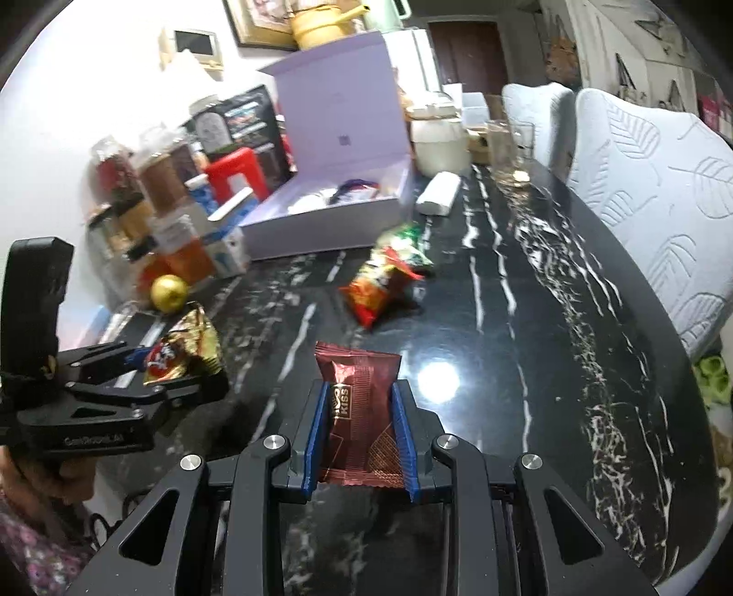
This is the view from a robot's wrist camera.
whats closer to the camera the flat red-brown sweet wrapper located at (360, 427) or the green packet located at (403, 243) flat red-brown sweet wrapper
How much distance separates the camera from the cereal packet located at (193, 339) (centimeters)? 14.9
Which is further off, the open lilac box located at (330, 220) or the red-orange snack packet located at (380, 289)? open lilac box
Compare the depth of the surface at (231, 235) and the surface at (330, 175). Which is farther? surface at (330, 175)
